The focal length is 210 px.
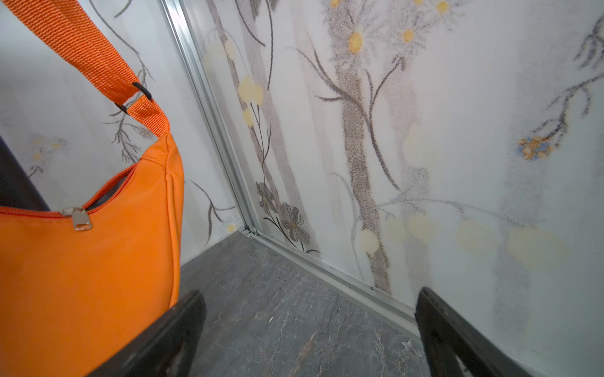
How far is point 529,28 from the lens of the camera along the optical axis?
0.475 feet

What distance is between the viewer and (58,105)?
38.3 centimetres

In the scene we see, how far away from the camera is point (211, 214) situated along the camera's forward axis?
56.1 centimetres

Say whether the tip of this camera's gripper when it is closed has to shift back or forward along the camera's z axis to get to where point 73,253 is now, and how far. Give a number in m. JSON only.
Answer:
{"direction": "forward", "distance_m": 0.060}

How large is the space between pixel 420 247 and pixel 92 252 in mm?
335

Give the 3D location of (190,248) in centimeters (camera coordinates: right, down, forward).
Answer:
(-29.0, 15.3, 53.0)

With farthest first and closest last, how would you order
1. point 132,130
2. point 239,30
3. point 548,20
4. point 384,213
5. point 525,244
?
point 132,130, point 239,30, point 384,213, point 525,244, point 548,20

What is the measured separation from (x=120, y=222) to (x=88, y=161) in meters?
0.364

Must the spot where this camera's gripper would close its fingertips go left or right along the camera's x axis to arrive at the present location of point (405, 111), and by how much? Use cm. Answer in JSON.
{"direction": "right", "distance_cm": 10.4}

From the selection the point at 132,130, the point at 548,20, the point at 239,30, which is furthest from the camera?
the point at 132,130

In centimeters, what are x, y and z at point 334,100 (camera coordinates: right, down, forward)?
(3.7, -10.1, 28.2)

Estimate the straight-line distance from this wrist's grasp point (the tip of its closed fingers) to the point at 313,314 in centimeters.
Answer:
26.0

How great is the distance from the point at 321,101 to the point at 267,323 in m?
0.318

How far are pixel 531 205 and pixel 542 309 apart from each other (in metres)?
0.108

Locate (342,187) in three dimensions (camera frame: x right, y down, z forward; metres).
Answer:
(0.058, 0.006, 0.337)

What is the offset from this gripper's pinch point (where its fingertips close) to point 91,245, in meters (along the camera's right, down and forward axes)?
(-0.164, -0.006, 0.066)

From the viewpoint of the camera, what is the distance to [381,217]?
12.06 inches

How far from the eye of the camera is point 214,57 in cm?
44.1

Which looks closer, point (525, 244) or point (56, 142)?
point (525, 244)

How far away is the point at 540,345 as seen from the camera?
222mm

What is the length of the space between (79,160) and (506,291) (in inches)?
26.92

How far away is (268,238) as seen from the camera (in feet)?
1.869

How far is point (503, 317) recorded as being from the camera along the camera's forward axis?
0.239 m

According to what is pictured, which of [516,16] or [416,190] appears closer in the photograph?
[516,16]

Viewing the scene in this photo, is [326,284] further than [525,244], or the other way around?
[326,284]

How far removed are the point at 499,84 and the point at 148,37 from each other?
609 mm

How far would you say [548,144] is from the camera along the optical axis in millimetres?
161
